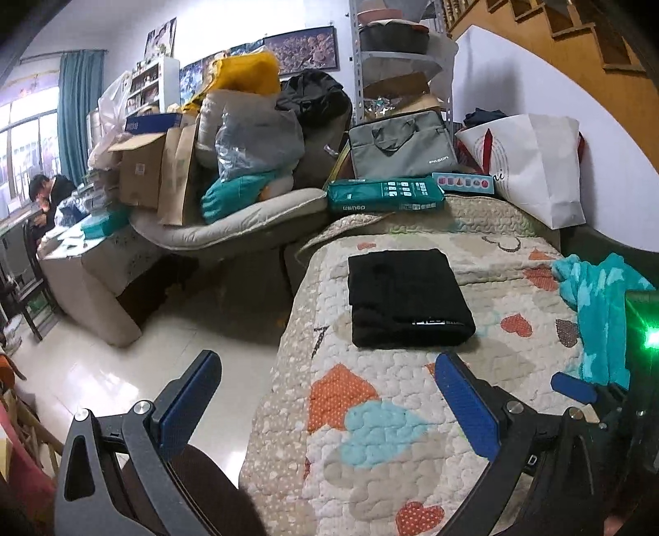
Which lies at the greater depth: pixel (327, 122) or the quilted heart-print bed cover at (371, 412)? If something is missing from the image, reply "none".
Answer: pixel (327, 122)
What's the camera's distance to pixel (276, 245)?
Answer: 0.685 meters
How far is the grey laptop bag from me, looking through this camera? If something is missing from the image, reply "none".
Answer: 0.806 meters
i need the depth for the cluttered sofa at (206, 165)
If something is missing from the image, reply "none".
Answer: 0.783 meters
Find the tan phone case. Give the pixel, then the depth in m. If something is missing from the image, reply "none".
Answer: none
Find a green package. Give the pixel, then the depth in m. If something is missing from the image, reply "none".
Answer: (385, 196), 0.647 meters
